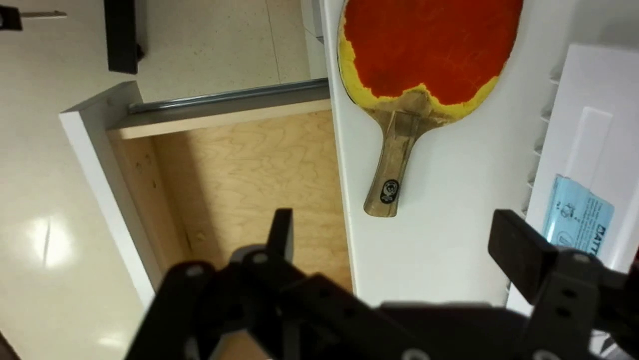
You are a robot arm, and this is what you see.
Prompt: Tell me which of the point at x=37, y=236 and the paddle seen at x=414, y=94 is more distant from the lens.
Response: the point at x=37, y=236

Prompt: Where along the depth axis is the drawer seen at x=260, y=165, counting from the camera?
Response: 0.514 m

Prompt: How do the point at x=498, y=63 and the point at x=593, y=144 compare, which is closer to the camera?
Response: the point at x=593, y=144

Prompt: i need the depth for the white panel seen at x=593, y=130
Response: 0.261 m

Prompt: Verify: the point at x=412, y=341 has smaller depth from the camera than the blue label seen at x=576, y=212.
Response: yes

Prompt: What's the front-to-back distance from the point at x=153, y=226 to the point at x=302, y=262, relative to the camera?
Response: 0.155 m

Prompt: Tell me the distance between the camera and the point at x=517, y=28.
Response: 0.311 m

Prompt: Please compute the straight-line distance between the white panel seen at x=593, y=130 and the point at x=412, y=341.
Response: 0.265 m

